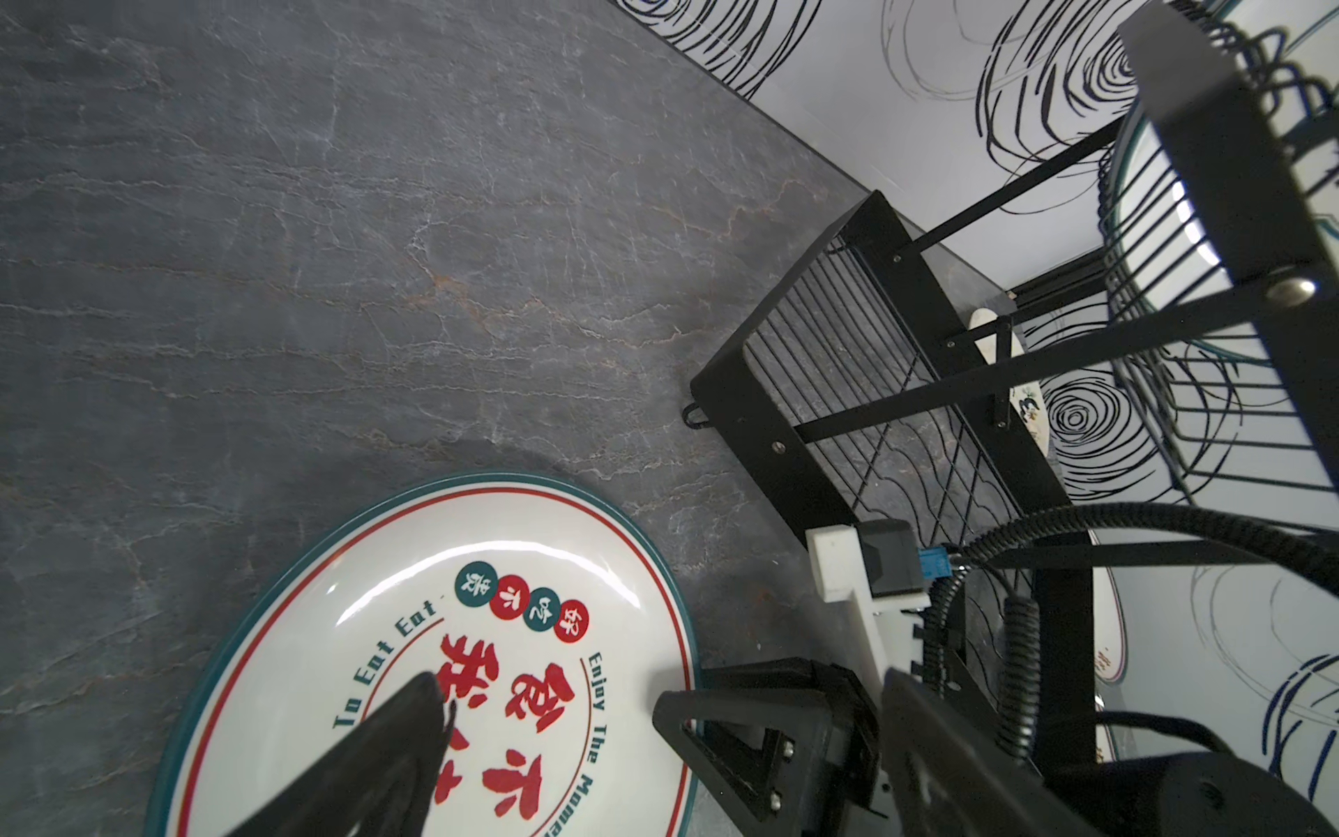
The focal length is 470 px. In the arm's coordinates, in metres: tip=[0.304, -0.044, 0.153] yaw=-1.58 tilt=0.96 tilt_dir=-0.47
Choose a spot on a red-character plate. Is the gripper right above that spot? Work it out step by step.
Red-character plate: at (495, 582)
Going straight down, the gripper lands at: (482, 651)
Offset right in the picture ≈ 0.002 m
Offset up in the picture ≈ 0.027 m
Picture right, in the arm's axes = (cos(yaw), sin(yaw)) = (cos(-1.58), sin(-1.58)) = (-0.009, -1.000)
Picture up, in the arm's axes = (-sin(yaw), cos(yaw)) = (1.000, -0.009)
Move = offset right * picture right + offset up * picture up = 0.002 * (-0.009, -1.000) + 0.027 * (1.000, -0.009) = (0.027, -0.002) m
Target = tip + move = (0.304, -0.044) + (0.027, -0.002) = (0.331, -0.046) m
Distance to move = sqrt(0.027^2 + (-0.002)^2) = 0.027 m
Lined up (within 0.02 m)? 0.027 >= 0.02, so no
